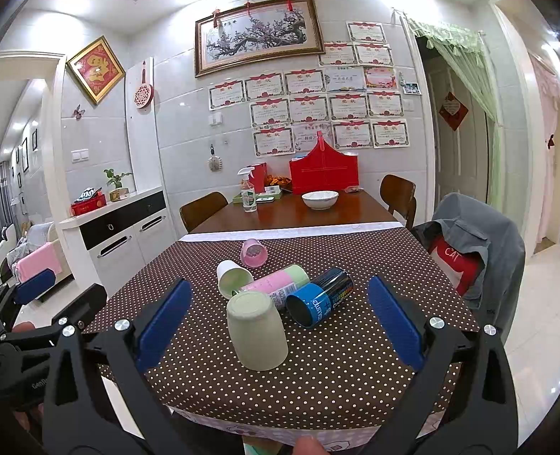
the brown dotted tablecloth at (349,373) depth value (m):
0.242
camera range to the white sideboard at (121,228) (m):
1.185
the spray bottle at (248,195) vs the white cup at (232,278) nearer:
white cup
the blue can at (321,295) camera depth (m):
0.336
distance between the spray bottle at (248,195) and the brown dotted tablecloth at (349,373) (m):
0.924
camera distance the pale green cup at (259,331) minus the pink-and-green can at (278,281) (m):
-0.132
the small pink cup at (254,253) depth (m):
0.556
